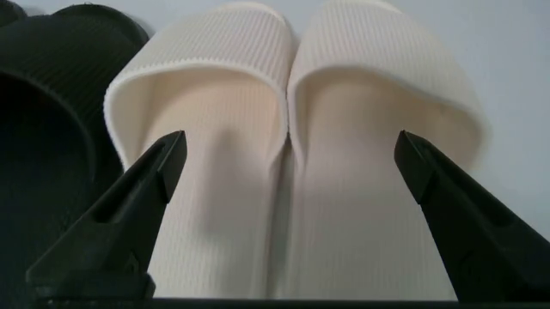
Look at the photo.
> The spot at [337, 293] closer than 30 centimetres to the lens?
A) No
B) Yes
B
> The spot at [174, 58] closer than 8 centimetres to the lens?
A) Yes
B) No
B
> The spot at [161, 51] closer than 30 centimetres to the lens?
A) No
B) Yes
B
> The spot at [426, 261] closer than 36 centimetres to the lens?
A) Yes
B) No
A
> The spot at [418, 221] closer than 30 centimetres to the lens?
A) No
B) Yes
B
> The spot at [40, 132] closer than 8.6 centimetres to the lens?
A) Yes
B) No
B
